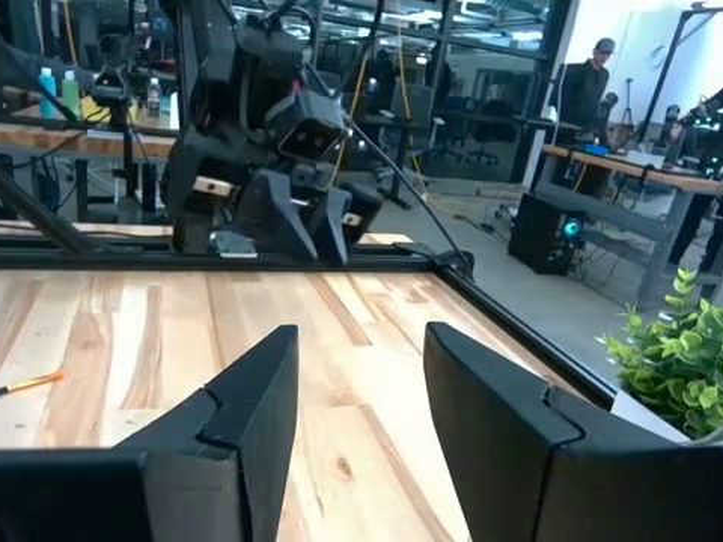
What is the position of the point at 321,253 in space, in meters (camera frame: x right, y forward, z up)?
(-0.033, 0.389, 0.014)

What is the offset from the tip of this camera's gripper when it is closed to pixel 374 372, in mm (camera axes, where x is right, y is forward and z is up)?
(9, 381, -83)

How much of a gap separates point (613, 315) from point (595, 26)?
2.911 meters

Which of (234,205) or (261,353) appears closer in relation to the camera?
(261,353)

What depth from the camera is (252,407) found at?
6.8 cm

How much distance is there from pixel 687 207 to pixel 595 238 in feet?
1.949

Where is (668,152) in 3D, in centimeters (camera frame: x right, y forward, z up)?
(199.7, 332.9, 77.4)

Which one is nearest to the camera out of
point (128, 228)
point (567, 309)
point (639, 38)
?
point (128, 228)

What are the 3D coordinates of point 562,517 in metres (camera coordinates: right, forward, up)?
(0.023, 0.059, -0.029)

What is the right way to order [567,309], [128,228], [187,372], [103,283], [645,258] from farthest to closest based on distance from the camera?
[645,258] → [567,309] → [128,228] → [103,283] → [187,372]

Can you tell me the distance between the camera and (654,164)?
10.407 feet

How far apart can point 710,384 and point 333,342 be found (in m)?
0.323

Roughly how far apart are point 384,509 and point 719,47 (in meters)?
4.590

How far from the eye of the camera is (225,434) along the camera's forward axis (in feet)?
0.198

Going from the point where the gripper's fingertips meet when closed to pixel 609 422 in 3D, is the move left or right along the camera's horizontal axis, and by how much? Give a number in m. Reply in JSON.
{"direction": "right", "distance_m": 0.030}

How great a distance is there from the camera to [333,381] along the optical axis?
1.523ft

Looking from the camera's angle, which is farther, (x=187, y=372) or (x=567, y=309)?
(x=567, y=309)

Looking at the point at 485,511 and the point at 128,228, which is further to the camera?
the point at 128,228

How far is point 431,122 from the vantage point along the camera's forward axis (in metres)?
4.995

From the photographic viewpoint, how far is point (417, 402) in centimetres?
45.7

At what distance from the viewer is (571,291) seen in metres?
3.286

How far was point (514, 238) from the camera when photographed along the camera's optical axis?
375.4 centimetres

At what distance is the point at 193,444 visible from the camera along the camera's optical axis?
58 millimetres

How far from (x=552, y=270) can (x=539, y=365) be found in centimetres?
318.4

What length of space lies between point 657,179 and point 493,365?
11.225 feet

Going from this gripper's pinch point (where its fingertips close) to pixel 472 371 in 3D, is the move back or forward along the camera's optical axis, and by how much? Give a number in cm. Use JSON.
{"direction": "back", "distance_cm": 2.7}

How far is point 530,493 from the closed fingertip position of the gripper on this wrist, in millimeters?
50
